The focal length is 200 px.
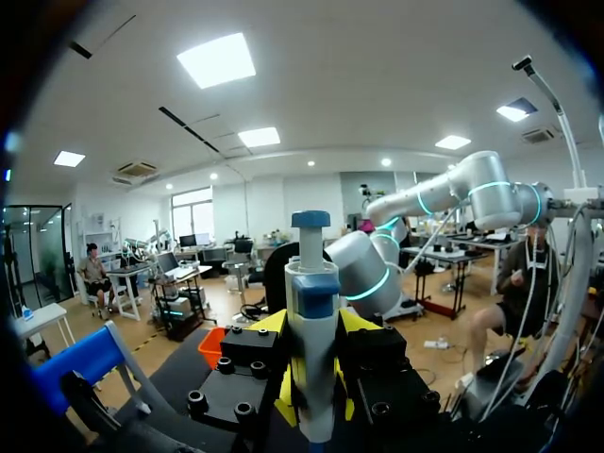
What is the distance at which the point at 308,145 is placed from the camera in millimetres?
3586

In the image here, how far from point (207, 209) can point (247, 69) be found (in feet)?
15.24

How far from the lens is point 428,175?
5.50 metres

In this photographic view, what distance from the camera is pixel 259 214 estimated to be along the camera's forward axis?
516.3 cm

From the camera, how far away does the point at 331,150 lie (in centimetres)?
369.3

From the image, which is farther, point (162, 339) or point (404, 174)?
point (404, 174)

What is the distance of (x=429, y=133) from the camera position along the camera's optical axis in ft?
9.32

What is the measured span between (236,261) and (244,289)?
4.937ft

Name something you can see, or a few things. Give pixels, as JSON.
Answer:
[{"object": "pipette", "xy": [311, 312]}]

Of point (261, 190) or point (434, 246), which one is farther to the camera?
point (261, 190)

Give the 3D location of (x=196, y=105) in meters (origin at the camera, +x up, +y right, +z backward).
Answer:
(1.500, -1.313, -1.641)

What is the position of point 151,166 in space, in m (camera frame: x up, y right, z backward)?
(1.393, -3.191, -2.859)

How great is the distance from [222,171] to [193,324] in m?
3.35

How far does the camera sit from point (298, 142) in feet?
10.99

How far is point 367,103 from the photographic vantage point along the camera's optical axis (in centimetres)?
210.5

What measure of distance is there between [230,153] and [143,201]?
3.28 metres

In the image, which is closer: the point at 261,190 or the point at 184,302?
the point at 184,302

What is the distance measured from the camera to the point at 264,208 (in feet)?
16.94
